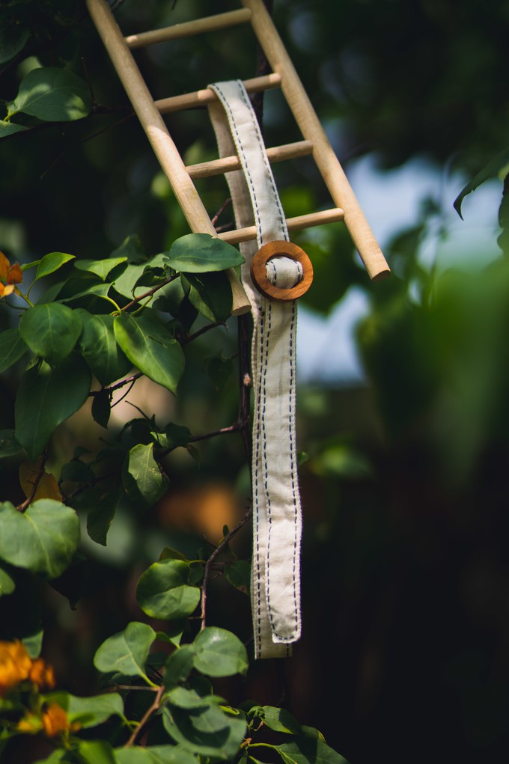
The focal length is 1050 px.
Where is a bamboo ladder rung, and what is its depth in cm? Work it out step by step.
Position in the image: (290, 225)
Opposite edges: (218, 238), (343, 213)
Size in the image = √((343 - 218)² + (238 - 213)²) = 127 px
Real size ≈ 10.7 cm
Depth = focal length × real size / size in the image = 1050 × 10.7 / 127 = 88.5 cm
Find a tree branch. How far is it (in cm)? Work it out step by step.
Position in the image: (212, 559)
Opposite edges: (200, 629), (249, 507)
Size in the image = √((249 - 200)² + (629 - 507)²) = 131 px
Real size ≈ 11.2 cm
Depth = focal length × real size / size in the image = 1050 × 11.2 / 131 = 89.8 cm
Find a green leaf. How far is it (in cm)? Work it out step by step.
Position in the image: (49, 400)
Opposite edges: (21, 444), (78, 355)
Size in the image = √((78 - 21)² + (444 - 355)²) = 106 px
Real size ≈ 8.1 cm
Depth = focal length × real size / size in the image = 1050 × 8.1 / 106 = 80.2 cm
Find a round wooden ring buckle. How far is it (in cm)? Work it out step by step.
Position in the image: (262, 270)
Opposite edges: (257, 252), (306, 291)
Size in the image = √((306 - 257)² + (291 - 252)²) = 63 px
Real size ≈ 5.0 cm
Depth = focal length × real size / size in the image = 1050 × 5.0 / 63 = 83.3 cm
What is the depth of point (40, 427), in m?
0.800
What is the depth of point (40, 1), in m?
0.984
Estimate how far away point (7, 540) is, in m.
0.764
